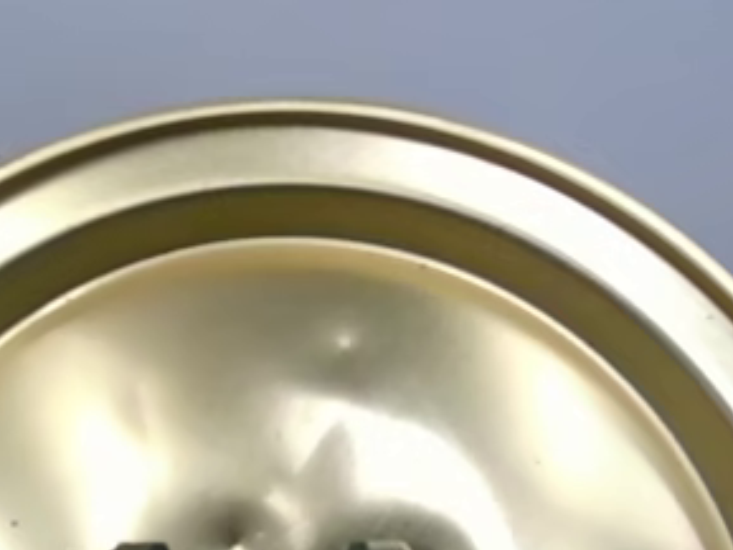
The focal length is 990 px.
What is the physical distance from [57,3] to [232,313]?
0.540 feet

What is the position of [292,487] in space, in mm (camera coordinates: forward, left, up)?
(141, 11, -31)

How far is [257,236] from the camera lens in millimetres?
149

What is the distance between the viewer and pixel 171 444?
0.468ft

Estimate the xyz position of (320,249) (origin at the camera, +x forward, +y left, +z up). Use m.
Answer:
(0.149, 0.007, 0.004)

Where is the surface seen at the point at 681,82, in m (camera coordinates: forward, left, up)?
(0.345, -0.109, 0.066)

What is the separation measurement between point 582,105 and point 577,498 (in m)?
0.22

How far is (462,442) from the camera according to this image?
5.63 inches

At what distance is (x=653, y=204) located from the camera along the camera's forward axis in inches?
14.48

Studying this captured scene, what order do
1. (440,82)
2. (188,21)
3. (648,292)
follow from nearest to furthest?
(648,292), (188,21), (440,82)

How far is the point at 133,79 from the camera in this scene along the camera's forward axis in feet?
0.96

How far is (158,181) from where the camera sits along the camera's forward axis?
0.14 m

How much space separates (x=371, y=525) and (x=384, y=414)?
1.6cm

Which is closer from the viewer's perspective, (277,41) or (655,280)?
(655,280)

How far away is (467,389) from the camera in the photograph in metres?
0.14

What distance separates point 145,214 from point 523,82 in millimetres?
209

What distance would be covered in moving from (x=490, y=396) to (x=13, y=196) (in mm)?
75

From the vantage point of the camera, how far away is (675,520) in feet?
0.46

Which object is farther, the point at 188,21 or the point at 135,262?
the point at 188,21

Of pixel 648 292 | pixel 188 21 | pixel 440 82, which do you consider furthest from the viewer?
pixel 440 82

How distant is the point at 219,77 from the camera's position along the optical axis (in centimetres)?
29.8

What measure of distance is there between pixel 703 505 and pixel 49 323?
0.325 ft
